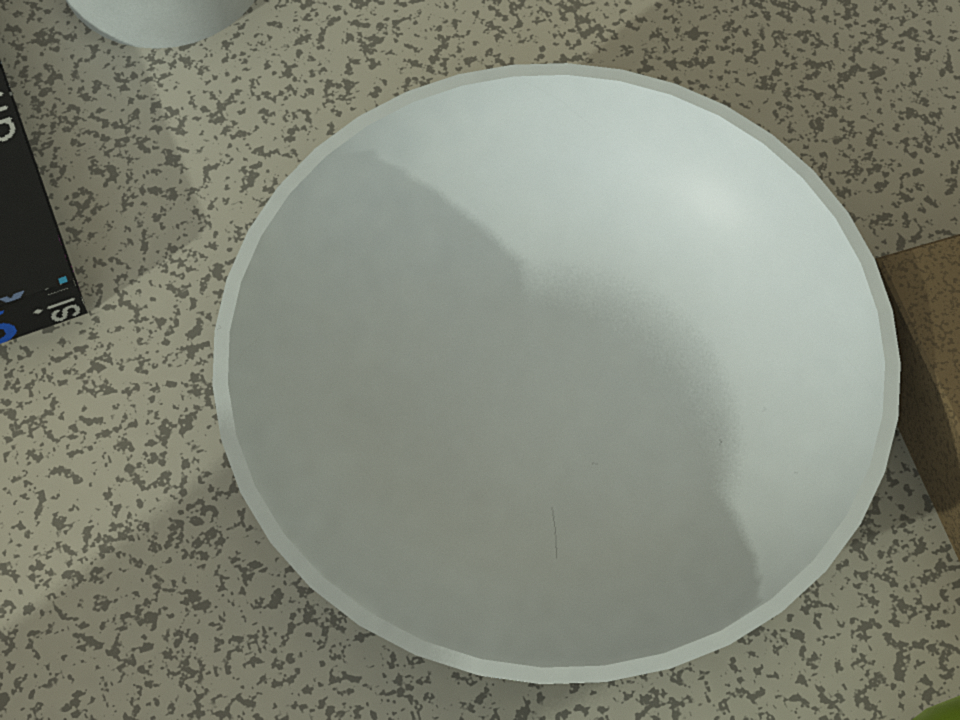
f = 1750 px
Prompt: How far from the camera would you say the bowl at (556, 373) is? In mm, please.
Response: 374 millimeters

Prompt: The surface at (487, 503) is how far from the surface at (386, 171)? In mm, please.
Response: 75 millimeters

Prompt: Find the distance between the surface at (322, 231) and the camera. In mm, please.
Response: 370 millimeters

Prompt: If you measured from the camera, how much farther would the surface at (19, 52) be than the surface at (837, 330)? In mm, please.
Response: 57 millimeters

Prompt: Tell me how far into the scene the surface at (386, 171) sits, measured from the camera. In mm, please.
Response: 375 millimeters

